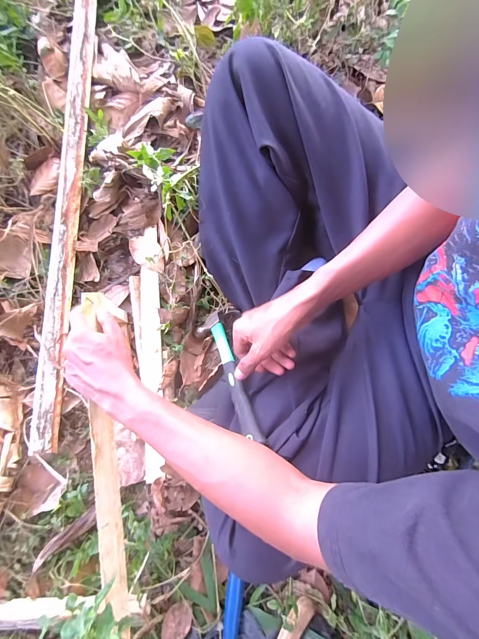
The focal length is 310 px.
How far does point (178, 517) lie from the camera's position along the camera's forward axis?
487 millimetres

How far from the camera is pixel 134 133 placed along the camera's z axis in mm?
569

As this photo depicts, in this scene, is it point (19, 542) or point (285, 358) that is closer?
point (285, 358)

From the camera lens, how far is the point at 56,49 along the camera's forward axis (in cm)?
62.4

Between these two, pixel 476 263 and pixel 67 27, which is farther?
pixel 67 27

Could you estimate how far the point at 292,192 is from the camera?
430 millimetres

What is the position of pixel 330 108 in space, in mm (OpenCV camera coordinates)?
(116, -270, 394)

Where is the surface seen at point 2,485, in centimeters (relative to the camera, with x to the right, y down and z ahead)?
(-38.0, 26.6, 47.8)

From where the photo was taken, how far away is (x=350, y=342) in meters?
0.461

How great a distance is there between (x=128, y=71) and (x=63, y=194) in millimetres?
281

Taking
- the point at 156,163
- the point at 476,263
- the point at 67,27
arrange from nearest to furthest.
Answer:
the point at 476,263, the point at 156,163, the point at 67,27

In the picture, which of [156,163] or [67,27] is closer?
[156,163]

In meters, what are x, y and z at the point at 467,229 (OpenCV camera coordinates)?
(0.192, -0.076, 0.268)

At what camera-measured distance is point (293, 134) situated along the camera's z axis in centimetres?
38.7

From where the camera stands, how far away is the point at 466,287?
0.928 ft

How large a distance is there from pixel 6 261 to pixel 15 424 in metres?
0.298

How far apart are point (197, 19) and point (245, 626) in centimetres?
113.3

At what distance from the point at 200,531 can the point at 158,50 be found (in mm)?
913

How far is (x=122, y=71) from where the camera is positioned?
59.5cm

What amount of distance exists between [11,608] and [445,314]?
2.407 ft

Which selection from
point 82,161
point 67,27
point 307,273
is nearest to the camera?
point 307,273

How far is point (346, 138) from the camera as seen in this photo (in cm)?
39.9

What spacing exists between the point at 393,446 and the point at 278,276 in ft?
0.888
